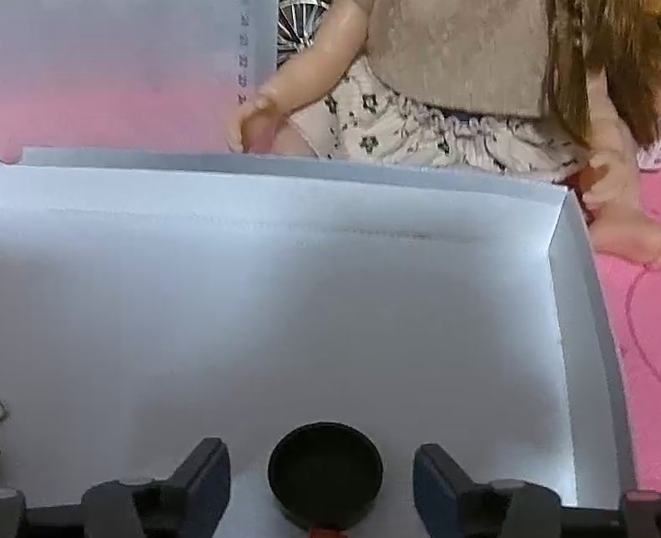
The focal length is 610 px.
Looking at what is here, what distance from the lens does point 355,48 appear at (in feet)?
0.961

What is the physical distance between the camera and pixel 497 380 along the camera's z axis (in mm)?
211

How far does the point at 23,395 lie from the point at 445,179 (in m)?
0.184

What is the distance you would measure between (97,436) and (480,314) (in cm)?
14.6

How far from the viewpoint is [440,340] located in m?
0.224

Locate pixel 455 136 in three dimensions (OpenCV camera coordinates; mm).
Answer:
(62, -66, 302)

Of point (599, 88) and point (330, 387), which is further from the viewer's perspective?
point (599, 88)

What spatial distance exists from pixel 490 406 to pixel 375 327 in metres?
0.052

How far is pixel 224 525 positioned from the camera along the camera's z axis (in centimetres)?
17.2

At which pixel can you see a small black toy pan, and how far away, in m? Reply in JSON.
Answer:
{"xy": [325, 479], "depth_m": 0.177}

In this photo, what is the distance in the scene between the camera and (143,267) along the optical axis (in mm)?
251

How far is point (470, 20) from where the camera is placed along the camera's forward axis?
10.16 inches

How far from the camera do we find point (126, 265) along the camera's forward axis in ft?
0.827

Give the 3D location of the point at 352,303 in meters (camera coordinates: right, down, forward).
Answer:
(0.008, 0.013, 0.236)

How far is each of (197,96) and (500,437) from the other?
218 millimetres

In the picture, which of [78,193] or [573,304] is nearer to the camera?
[573,304]

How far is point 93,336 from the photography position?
0.224 m
